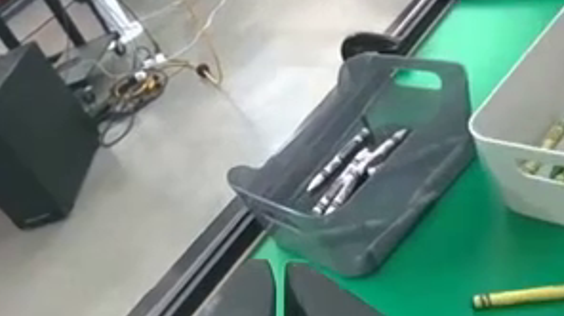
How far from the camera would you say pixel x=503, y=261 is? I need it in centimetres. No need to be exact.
About 47 cm from the camera.
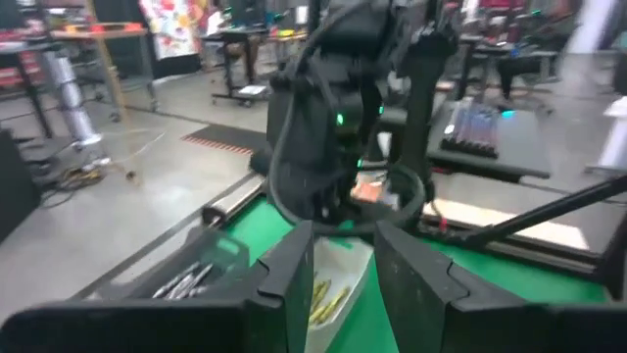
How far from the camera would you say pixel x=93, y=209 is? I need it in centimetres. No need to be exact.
About 223 cm from the camera.
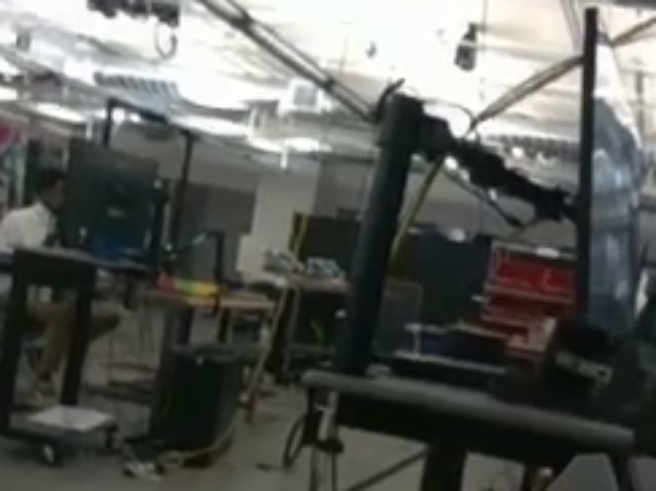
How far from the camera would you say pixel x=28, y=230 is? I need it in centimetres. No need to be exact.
About 452 cm from the camera.
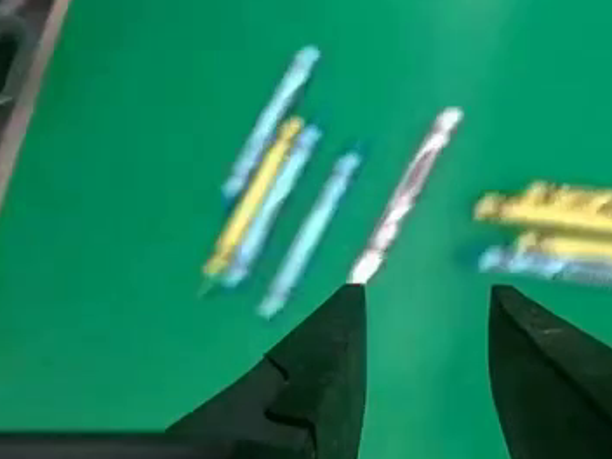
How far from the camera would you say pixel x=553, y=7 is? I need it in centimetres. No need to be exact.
About 25 cm from the camera.
